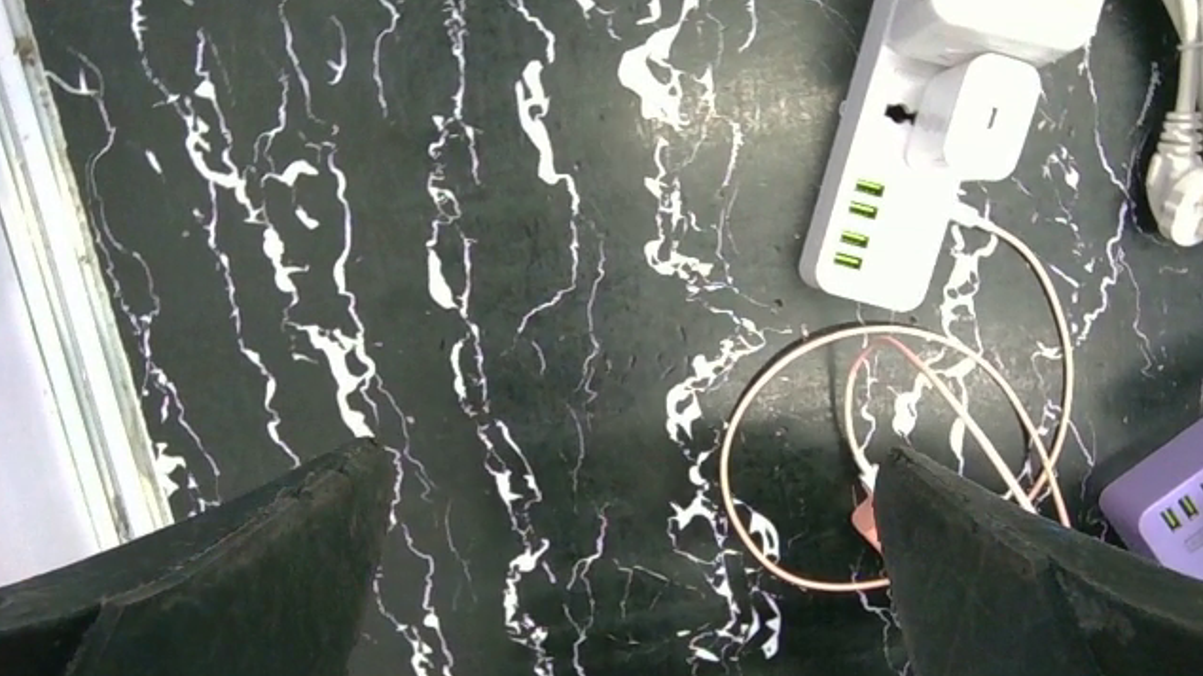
<question>Which direction, left or right, would you tug the purple power strip at (1190,517) to get it farther from the middle of the image?</question>
<answer>right</answer>
<question>Sliding the purple power strip at (1190,517) toward the plug at (978,101)? Push it left or right, as the camera sees it?</question>
<answer>left</answer>
<question>After turning the picture upside down, would the purple power strip at (1190,517) end up nearer the top edge than the plug at (978,101)?</question>
<answer>yes</answer>
<question>Which way should the wrist camera pan, right or left, to push the white adapter at (967,14) out of the image soonest?</question>
<answer>left</answer>
<question>Suppose you tipped the photo onto its side so its top edge faced right. Which of the white adapter at (967,14) or the purple power strip at (1190,517) would sit nearer the left edge?</question>
<answer>the purple power strip</answer>
